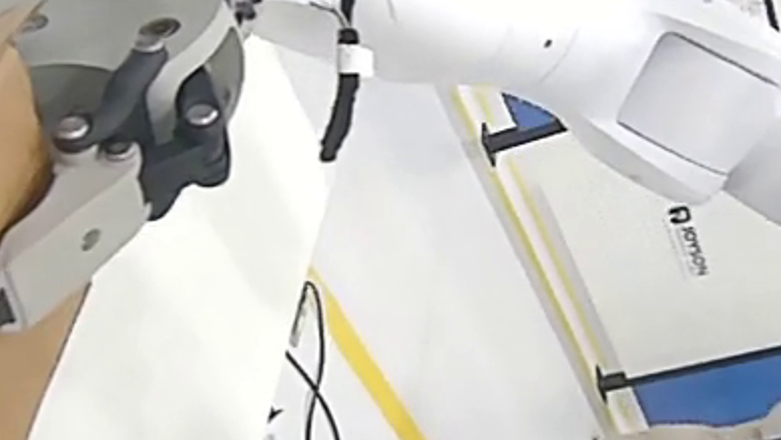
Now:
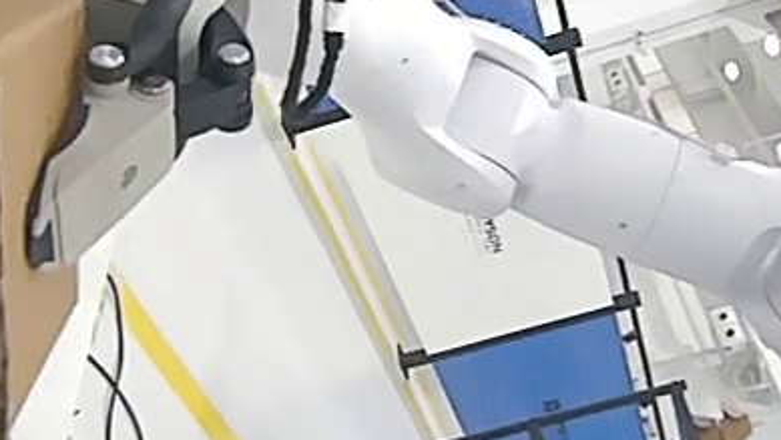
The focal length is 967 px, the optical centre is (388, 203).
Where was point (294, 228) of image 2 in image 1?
[494, 247]
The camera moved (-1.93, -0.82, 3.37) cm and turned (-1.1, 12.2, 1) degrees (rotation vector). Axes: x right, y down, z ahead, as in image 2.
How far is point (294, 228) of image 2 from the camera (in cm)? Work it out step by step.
In image 1: (494, 247)
Lens distortion: small
Without the rotation = (494, 247) rotated by (1.1, -12.2, -1) degrees = (288, 228)
Shift in x = 288 − 294 = -6 px, too small to triangulate
Estimated depth ≈ 336.4 cm
